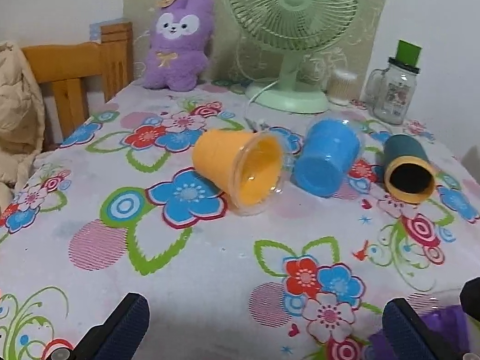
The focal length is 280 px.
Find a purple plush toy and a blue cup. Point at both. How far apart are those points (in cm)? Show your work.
Purple plush toy: at (178, 42), depth ≈ 45.6 cm
Blue cup: at (325, 159), depth ≈ 27.1 cm
Offset in the image plane ≈ 35.9 cm
Depth offset = 45.6 - 27.1 = 18.5 cm
Straight-line distance = sqrt(offset in the image plane^2 + depth offset^2) = sqrt(35.9^2 + 18.5^2) = 40.4 cm
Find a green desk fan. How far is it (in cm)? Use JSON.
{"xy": [293, 19], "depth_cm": 35.1}
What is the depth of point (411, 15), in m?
0.487
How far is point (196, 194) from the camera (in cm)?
28.0
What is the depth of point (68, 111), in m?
0.575
